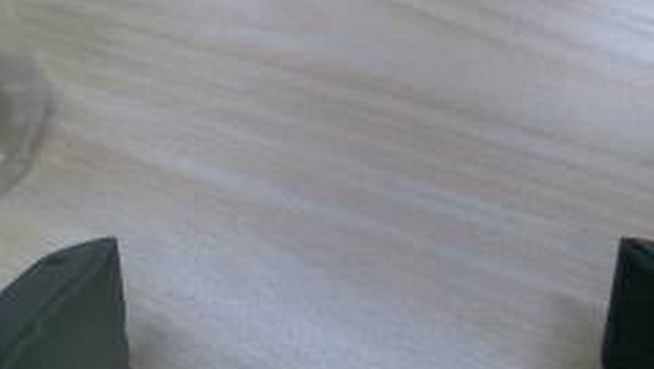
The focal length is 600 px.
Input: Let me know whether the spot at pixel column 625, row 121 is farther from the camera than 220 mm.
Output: No.
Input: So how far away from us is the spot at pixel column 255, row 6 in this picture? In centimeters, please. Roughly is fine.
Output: Roughly 15 cm.
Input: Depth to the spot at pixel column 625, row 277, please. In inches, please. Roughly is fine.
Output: Roughly 3 in.
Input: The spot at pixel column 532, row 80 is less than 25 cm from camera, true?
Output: Yes.
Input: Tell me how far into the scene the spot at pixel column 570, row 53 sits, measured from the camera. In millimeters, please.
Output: Roughly 143 mm.
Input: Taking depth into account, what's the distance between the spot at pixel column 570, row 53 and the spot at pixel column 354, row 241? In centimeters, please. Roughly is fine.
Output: Roughly 7 cm.
